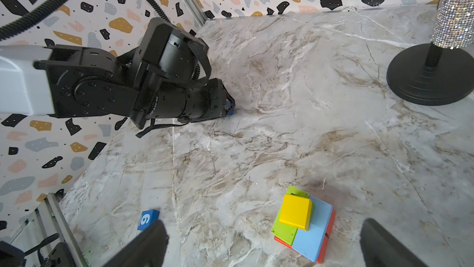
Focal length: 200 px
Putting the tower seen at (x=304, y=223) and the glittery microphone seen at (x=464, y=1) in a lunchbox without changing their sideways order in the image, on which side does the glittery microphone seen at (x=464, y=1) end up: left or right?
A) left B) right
B
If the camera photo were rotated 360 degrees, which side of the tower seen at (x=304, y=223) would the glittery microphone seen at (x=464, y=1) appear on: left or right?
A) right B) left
A
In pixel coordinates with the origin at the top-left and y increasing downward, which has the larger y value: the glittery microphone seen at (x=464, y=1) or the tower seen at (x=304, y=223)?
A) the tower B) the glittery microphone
A
